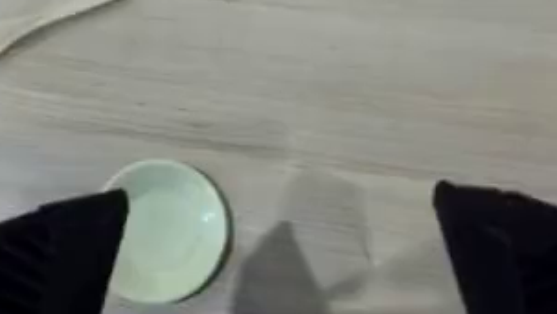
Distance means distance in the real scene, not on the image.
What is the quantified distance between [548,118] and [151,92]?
22.4cm

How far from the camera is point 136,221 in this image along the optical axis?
380 mm

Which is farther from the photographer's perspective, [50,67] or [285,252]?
[50,67]

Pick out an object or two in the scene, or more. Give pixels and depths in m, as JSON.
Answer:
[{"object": "green dish", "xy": [168, 232], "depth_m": 0.377}]

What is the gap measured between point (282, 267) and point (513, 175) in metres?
0.135

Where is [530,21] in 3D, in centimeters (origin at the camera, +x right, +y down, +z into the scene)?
(14.0, -7.6, 37.4)

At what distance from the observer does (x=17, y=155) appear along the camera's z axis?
40.1cm

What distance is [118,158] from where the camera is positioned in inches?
15.47

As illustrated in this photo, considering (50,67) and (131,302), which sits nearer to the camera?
(131,302)

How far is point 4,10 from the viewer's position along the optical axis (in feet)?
1.372

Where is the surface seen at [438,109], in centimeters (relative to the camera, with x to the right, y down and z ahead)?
(8.9, -2.7, 37.3)

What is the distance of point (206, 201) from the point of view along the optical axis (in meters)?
0.373

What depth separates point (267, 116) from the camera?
1.264ft

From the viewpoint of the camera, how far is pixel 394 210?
14.47 inches

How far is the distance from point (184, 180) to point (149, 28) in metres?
0.098

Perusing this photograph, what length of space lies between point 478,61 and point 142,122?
0.195 metres

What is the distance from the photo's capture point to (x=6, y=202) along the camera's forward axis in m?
0.397
